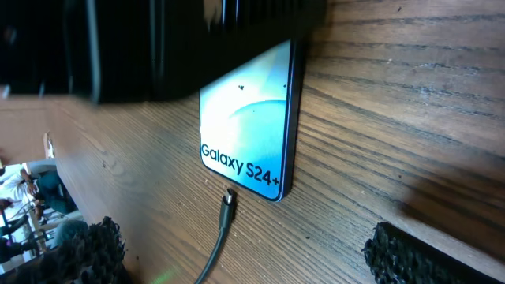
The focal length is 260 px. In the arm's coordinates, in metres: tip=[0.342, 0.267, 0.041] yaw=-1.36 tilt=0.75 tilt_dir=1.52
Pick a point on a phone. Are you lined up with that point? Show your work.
Phone: at (249, 101)
Where the gripper would land if it went straight down: (319, 189)
Error right in the image ~ -0.042 m
Error up in the image ~ 0.043 m
Image right, in the arm's axes = (cos(yaw), sin(yaw)) = (cos(-1.36), sin(-1.36)) = (0.209, -0.978)
Image up, in the arm's axes = (-sin(yaw), cos(yaw)) = (0.978, 0.209)
Move = error right * image right + error up * image up = -0.042 * (0.209, -0.978) + 0.043 * (0.978, 0.209) = (0.033, 0.050) m
Goal = tip + move = (0.342, 0.267) + (0.033, 0.050) = (0.375, 0.317) m
Length of the move = sqrt(0.033**2 + 0.050**2) = 0.060 m
Lined up (within 0.02 m)? 0.060 >= 0.02, so no
